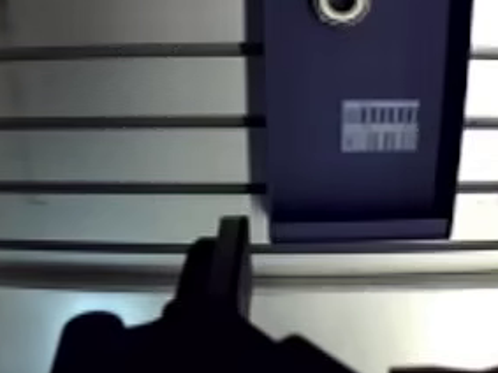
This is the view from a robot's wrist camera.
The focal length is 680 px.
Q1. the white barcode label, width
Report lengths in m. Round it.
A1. 0.04 m

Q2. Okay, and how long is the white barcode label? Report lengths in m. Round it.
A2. 0.05 m, roughly.

